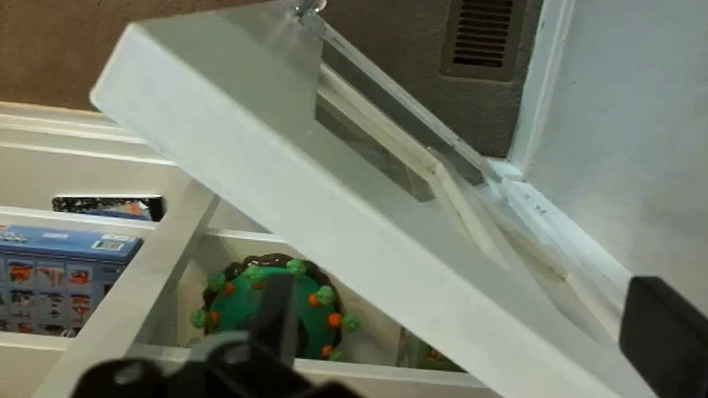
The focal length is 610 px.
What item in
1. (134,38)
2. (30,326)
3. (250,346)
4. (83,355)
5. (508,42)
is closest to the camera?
(250,346)

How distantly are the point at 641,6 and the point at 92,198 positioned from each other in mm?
911

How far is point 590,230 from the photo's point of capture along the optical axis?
891 mm

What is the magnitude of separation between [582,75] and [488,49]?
20.8 cm

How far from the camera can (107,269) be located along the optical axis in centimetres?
72.4

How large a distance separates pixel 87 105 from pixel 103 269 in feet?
1.674

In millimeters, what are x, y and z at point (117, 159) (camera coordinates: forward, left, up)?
(1057, 411, 67)

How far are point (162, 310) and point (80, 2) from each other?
736 millimetres

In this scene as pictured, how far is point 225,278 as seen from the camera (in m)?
0.754

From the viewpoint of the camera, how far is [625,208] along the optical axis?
0.807m

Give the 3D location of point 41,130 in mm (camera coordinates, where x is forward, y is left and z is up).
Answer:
(1048, 538, 118)

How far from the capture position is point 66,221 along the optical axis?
2.534ft

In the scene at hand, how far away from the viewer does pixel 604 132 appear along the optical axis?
2.917ft

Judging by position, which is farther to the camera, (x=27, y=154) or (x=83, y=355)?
(x=27, y=154)

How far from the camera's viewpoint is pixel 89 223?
778mm

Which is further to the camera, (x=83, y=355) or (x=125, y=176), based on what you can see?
(x=125, y=176)

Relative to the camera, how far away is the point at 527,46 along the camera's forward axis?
114.6 cm

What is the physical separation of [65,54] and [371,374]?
2.875 ft

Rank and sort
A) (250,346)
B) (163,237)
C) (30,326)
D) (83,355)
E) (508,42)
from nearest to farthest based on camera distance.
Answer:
1. (250,346)
2. (83,355)
3. (163,237)
4. (30,326)
5. (508,42)

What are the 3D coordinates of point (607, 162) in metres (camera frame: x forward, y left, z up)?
(0.873, -0.357, 0.051)

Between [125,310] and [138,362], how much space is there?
449mm

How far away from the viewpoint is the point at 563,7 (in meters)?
1.067

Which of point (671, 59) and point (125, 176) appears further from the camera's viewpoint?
point (125, 176)
